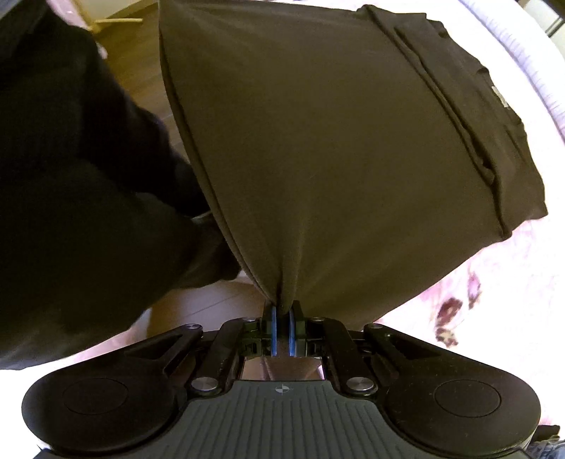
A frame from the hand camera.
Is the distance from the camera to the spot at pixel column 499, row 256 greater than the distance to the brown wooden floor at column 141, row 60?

no

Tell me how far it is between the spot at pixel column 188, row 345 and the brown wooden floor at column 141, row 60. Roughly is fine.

I'd say 141 cm.

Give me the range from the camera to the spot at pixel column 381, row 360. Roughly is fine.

Roughly 7 cm from the viewpoint.

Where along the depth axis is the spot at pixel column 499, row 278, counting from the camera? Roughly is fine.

25 cm, roughly.

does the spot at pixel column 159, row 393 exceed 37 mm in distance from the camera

yes

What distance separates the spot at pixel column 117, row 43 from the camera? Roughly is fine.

The spot at pixel column 117, row 43 sits about 95 cm away.

